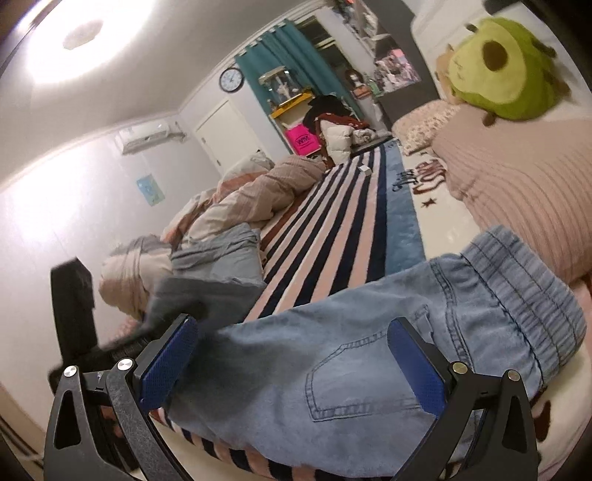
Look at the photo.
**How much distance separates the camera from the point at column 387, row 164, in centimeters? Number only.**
80.0

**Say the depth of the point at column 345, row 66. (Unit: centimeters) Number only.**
218.5

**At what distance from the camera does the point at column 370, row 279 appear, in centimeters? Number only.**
33.5

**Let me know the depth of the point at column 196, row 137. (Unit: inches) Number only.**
133.7

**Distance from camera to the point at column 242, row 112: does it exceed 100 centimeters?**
Yep

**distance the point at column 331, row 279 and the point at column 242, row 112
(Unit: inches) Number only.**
135.1

